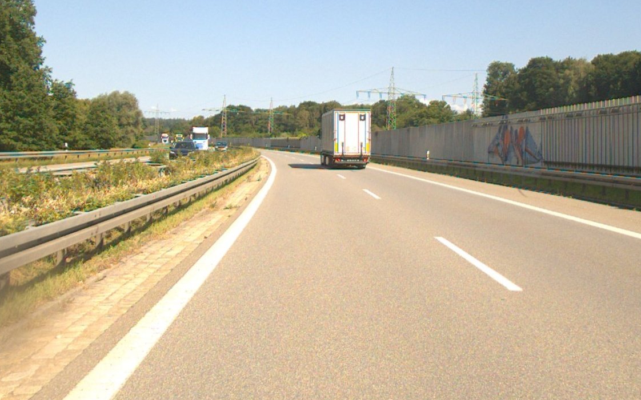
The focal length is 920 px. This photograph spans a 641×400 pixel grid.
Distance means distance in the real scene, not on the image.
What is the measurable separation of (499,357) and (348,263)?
5.38m

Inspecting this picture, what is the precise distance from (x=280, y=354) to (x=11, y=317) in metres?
2.49

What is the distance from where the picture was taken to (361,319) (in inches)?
324

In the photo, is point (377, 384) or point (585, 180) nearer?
point (377, 384)

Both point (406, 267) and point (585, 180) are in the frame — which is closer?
point (406, 267)

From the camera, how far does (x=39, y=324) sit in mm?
8180

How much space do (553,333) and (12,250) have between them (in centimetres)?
455

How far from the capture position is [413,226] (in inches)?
693

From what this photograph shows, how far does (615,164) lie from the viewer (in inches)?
1264

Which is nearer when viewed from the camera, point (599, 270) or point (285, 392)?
point (285, 392)

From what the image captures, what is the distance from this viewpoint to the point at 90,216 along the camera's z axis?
10.2 meters

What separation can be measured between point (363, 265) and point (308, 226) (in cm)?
565

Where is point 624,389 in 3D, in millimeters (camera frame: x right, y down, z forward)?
(1943, 1153, 5938)

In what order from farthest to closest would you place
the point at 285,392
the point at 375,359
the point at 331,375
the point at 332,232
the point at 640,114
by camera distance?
the point at 640,114, the point at 332,232, the point at 375,359, the point at 331,375, the point at 285,392

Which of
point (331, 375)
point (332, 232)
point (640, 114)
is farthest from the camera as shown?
point (640, 114)

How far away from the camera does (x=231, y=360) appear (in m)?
6.75

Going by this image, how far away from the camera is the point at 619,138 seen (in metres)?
31.7

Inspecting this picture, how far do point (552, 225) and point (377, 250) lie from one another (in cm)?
565

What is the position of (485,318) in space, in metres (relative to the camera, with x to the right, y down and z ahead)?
(1.47, 1.01, 8.31)

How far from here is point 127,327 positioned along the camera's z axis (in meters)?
7.97

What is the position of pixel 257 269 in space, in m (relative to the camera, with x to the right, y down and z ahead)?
(-0.79, 0.82, 11.61)

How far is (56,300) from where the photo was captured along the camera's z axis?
9119mm

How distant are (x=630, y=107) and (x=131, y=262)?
22.5 meters
